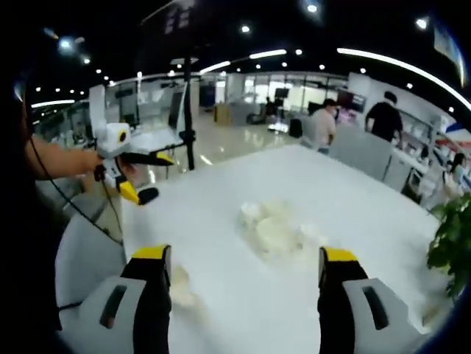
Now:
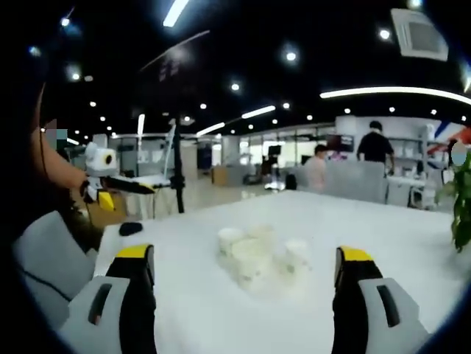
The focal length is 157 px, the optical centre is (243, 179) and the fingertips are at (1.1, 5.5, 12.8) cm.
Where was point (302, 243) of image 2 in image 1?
[313, 225]
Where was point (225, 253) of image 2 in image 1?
[246, 225]
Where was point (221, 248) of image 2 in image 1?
[244, 222]
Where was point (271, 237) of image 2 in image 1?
[287, 213]
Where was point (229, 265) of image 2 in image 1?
[249, 237]
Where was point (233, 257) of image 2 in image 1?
[257, 233]
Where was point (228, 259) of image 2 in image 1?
[249, 231]
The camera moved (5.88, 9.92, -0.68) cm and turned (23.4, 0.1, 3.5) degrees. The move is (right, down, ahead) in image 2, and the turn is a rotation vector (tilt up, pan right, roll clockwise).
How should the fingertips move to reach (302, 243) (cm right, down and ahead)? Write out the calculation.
Match in image 1: (313, 225)
Lens distortion: noticeable, but triangulation still works here
Corrected for the turn = (313, 225) rotated by (-23.4, -0.1, -3.5) degrees = (335, 303)
Disparity in y = 303 - 243 = 60 px
Pixels from centre = 303 - 179 = 124 px
Depth = (focal length × move down - pixels from centre × move ahead) / disparity = (157 × 9.92 - 124 × (-0.68)) / 60 = (1557.44 - (-84.32)) / 60 = 1641.76 / 60 = 27.4 cm
Right of the camera ≈ 11.7 cm
Down from the camera ≈ 12.6 cm
From the fingertips = (right, down, depth) - fingertips = (11.7, 12.6, 27.4) - (1.1, 5.5, 12.8) = (10.6, 7.1, 14.6) cm
Between the fingers? no
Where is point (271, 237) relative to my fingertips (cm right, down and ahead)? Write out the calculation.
Match in image 1: (287, 213)
Lens distortion: small
Corrected for the turn = (287, 213) rotated by (-23.4, -0.1, -3.5) degrees = (300, 288)
Disparity in y = 288 - 237 = 51 px
Pixels from centre = 288 - 179 = 109 px
Depth = (focal length × move down - pixels from centre × move ahead) / disparity = (157 × 9.92 - 109 × (-0.68)) / 51 = (1557.44 - (-74.12)) / 51 = 1631.56 / 51 = 32.0 cm
Right of the camera ≈ 6.2 cm
Down from the camera ≈ 12.6 cm
From the fingertips = (right, down, depth) - fingertips = (6.2, 12.6, 32.0) - (1.1, 5.5, 12.8) = (5.1, 7.1, 19.2) cm
Between the fingers? no
